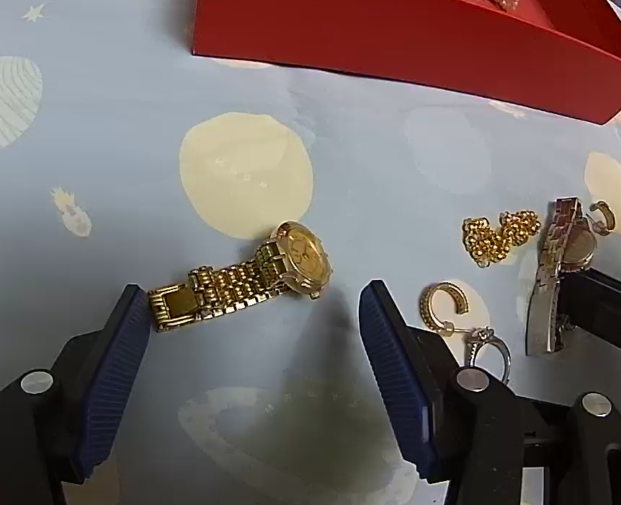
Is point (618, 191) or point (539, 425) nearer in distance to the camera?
point (539, 425)

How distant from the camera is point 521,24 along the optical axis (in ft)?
0.49

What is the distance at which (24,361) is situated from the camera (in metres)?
0.10

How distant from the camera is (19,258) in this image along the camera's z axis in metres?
0.11

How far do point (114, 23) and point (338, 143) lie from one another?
0.10m

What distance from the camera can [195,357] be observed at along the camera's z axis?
0.12 meters

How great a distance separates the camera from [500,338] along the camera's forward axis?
6.00 inches

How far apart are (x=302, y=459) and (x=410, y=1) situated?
0.501 ft

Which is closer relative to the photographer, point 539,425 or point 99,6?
point 539,425

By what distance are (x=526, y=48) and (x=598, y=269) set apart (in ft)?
0.35

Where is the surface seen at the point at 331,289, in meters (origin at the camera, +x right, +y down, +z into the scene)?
(0.007, 0.012, 0.141)

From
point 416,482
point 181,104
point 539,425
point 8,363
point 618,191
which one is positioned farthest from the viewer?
point 618,191

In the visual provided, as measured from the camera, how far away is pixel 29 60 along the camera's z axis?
13.5 cm

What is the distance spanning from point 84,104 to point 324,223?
9.4cm

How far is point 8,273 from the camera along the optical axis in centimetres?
11.2

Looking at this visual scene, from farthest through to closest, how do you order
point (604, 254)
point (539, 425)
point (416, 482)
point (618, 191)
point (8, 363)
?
point (618, 191) > point (604, 254) > point (416, 482) > point (8, 363) > point (539, 425)

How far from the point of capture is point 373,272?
147mm

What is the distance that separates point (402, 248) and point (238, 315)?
6.1 cm

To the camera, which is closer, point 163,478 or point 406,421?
point 406,421

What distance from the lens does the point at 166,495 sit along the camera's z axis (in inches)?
4.16

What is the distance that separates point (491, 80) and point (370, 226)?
97 millimetres

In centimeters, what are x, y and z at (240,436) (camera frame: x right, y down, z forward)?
(-1.8, 5.2, 11.8)

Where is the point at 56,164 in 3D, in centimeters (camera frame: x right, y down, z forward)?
(-8.3, -2.7, 12.7)
